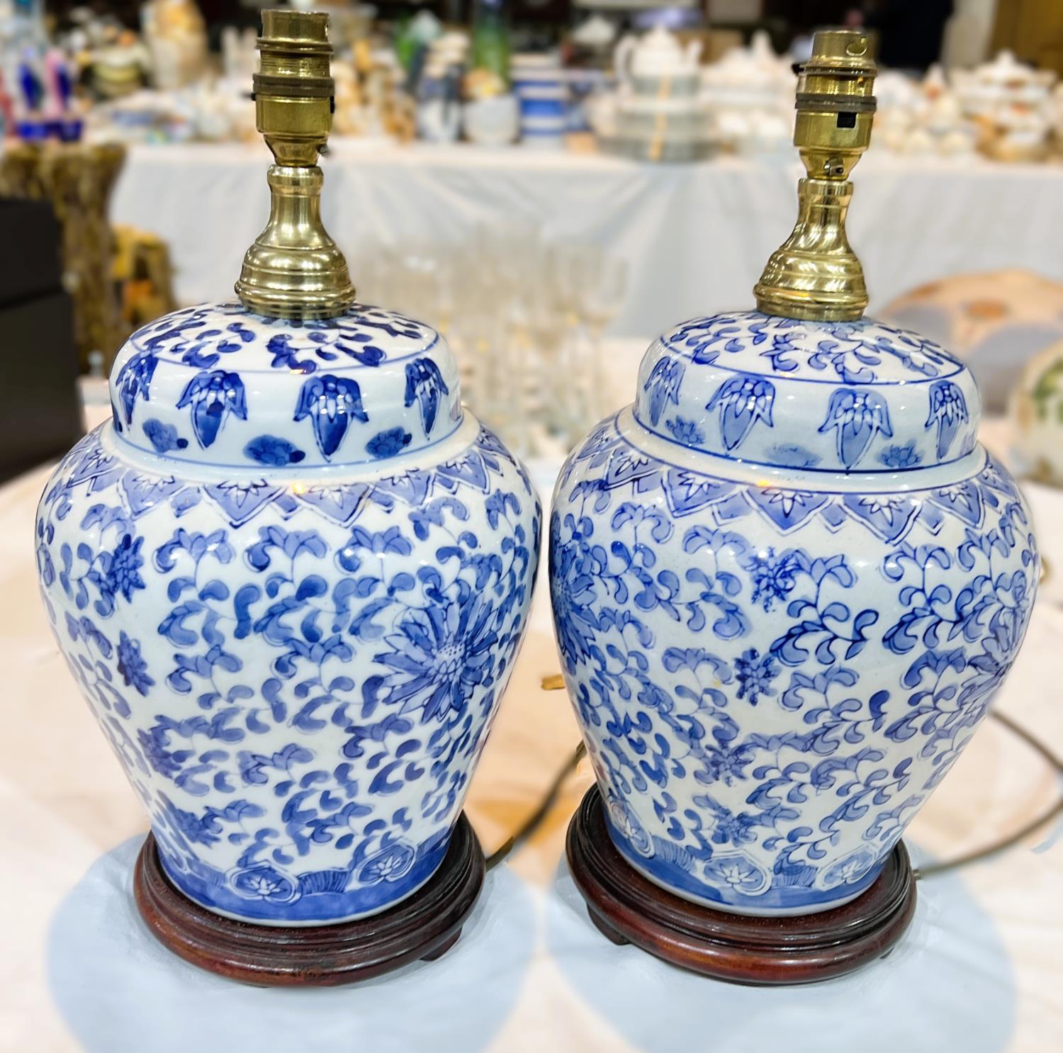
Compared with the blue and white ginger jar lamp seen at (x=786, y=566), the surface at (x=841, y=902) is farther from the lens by 11.9 cm.
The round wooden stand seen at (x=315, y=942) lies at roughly 81.5 cm from the camera.
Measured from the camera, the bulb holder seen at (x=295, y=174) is 75.8 cm away.
